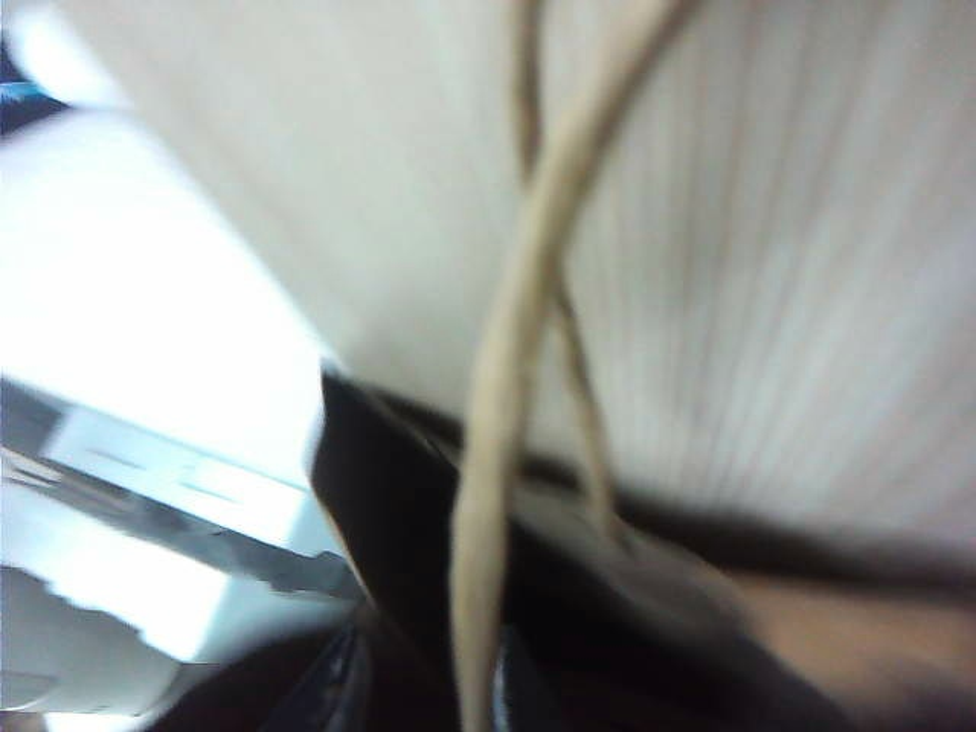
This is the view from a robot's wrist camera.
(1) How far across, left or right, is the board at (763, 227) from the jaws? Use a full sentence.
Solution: Lining my fingers up with the board at (763, 227) takes a sideways move of 3.5 cm right.
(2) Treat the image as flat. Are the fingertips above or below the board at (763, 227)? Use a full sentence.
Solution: The fingertips appear below the board at (763, 227) in the image.
